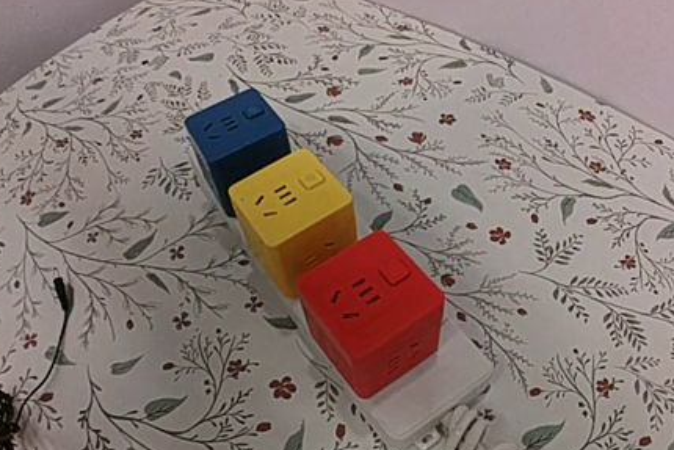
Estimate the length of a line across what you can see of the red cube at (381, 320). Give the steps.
Real span ≈ 7.7 cm
Edges: (336, 255), (413, 366)
Apparent span = √((413 − 336)² + (366 − 255)²) = 135 px
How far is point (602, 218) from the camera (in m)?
0.429
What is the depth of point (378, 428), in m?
0.309
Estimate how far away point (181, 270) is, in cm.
38.5
